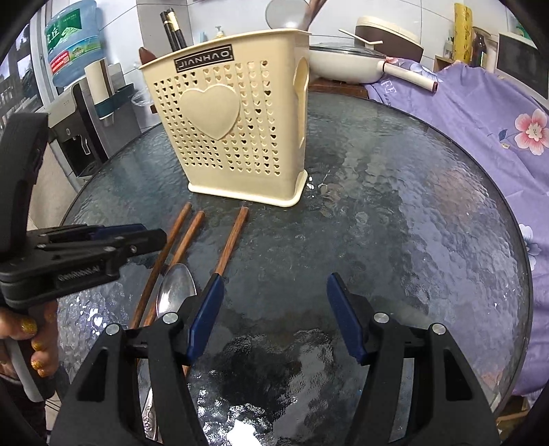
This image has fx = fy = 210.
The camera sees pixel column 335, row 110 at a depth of 383 mm.
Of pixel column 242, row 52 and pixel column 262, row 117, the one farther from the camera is pixel column 262, row 117.
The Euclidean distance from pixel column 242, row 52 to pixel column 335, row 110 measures 340 mm.
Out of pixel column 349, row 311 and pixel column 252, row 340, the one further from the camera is pixel column 252, row 340.
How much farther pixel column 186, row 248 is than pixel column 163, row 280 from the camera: 41 mm.
